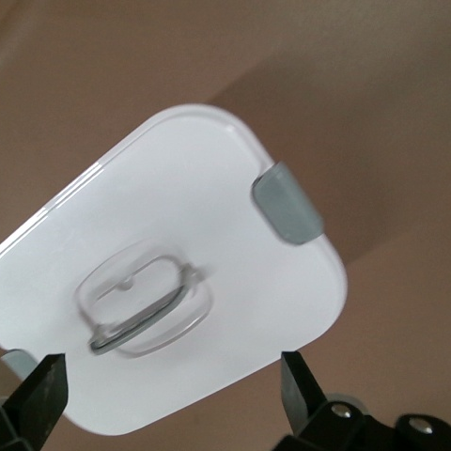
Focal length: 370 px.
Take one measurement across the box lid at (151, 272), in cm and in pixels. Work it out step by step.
Real span ≈ 24.0 cm
Opposite edges: (82, 173), (229, 384)
Span in the image = √((229 - 82)² + (384 - 173)²) = 257 px
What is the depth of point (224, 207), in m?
0.292
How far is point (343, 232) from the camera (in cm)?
44.3
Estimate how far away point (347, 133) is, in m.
0.408
